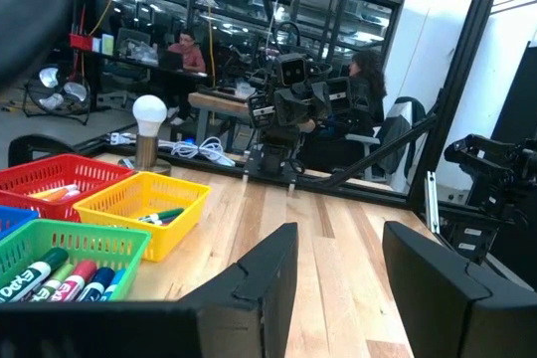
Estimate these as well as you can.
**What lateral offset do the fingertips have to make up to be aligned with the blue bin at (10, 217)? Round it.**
About 32 cm left, I think.

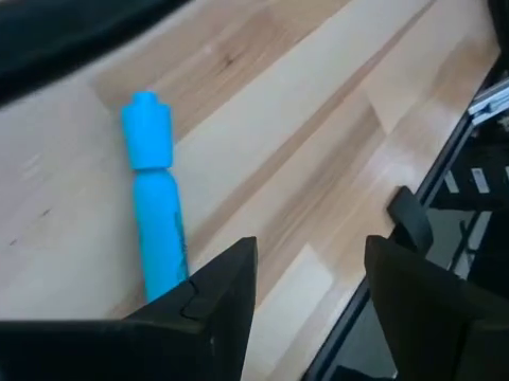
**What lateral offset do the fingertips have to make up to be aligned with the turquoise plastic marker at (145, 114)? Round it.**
About 6 cm left, I think.

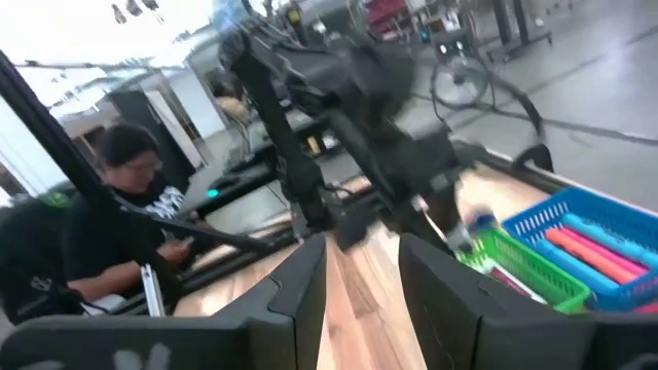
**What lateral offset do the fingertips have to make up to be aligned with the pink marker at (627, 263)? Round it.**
About 30 cm right, I think.

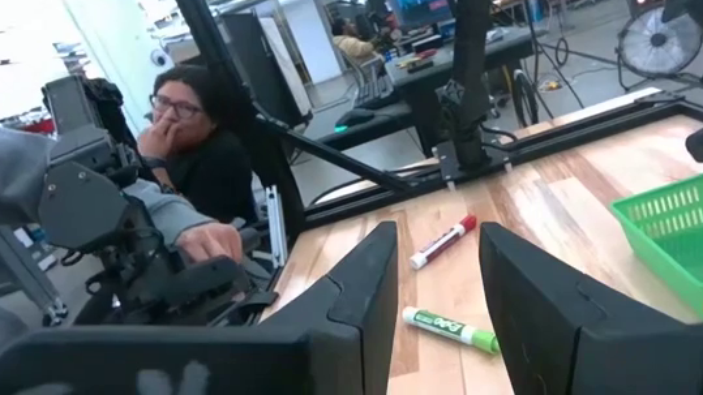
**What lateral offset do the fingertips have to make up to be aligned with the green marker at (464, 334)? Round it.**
About 5 cm right, I think.

